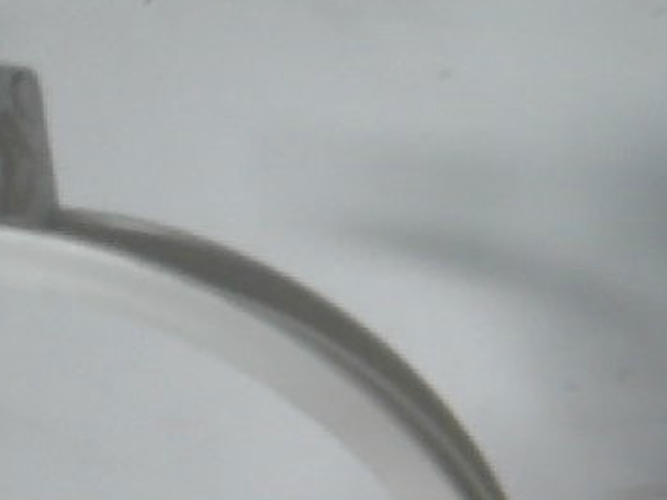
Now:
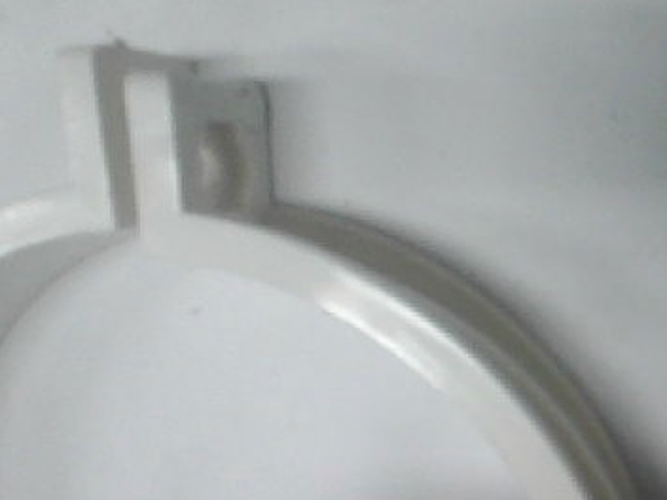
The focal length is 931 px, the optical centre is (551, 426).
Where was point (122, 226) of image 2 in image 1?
out of view
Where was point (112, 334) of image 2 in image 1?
out of view
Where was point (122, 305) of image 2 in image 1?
out of view
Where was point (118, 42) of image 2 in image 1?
out of view
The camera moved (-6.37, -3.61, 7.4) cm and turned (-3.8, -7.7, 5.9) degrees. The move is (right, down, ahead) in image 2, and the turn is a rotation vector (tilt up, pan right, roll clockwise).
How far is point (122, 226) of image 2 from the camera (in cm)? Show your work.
In image 1: out of view, so can't triangulate
Depth by eye ≈ 10.8 cm
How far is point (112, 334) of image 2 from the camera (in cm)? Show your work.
In image 1: out of view, so can't triangulate
Depth by eye ≈ 13.5 cm
